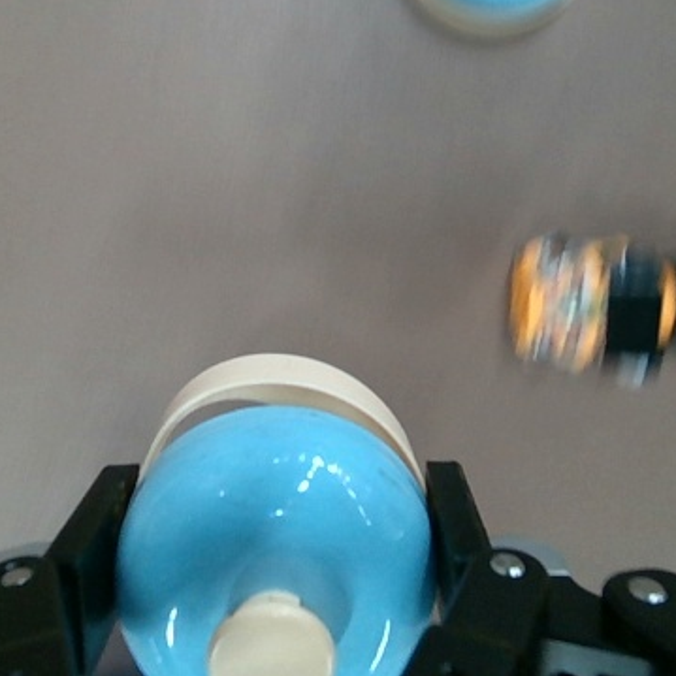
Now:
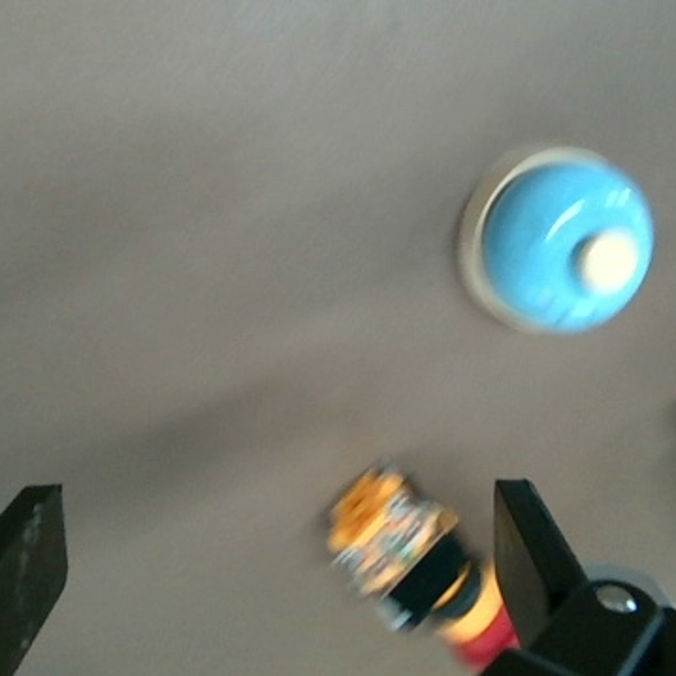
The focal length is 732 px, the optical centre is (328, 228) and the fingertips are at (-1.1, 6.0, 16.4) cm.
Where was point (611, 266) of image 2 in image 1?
out of view
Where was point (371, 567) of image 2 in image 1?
[567, 341]
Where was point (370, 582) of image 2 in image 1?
[577, 356]
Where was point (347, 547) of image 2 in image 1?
[527, 340]
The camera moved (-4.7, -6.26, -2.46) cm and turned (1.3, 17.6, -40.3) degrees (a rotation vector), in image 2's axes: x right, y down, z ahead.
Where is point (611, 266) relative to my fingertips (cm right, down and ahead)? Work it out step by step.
Same point in image 1: out of view, so can't triangulate
Estimated depth ~ 23.0 cm
Right of the camera = (x - centre x) * depth / focal length = (611 - 328) * 23.0 / 732 = 8.9 cm
Down from the camera = (y - centre y) * depth / focal length = (266 - 228) * 23.0 / 732 = 1.2 cm
From the fingertips = (right, down, depth) - fingertips = (8.9, 1.2, 23.0) - (-1.1, 6.0, 16.4) = (10.0, -4.8, 6.6) cm
Would closing now pinch that exact spot? no
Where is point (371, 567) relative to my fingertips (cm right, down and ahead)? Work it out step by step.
Same point in image 1: (567, 341)
Lens distortion: small
With the camera's turn undone = (567, 341) rotated by (-1.3, -17.6, 40.3) degrees = (222, 403)
Disparity in y = 403 - 567 = -164 px
Pixels from centre = 403 - 228 = 175 px
Depth = (focal length * move down - pixels from centre * move ahead) / disparity = (732 * (-6.26) - 175 * (-2.46)) / (-164) = (-4582.32 - (-430.5)) / (-164) = -4151.82 / (-164) = 25.3 cm
Right of the camera = (x - centre x) * depth / focal length = (371 - 328) * 25.3 / 732 = 1.5 cm
Down from the camera = (y - centre y) * depth / focal length = (567 - 228) * 25.3 / 732 = 11.7 cm
From the fingertips = (right, down, depth) - fingertips = (1.5, 11.7, 25.3) - (-1.1, 6.0, 16.4) = (2.6, 5.7, 8.9) cm
Would closing now pinch that exact spot? no
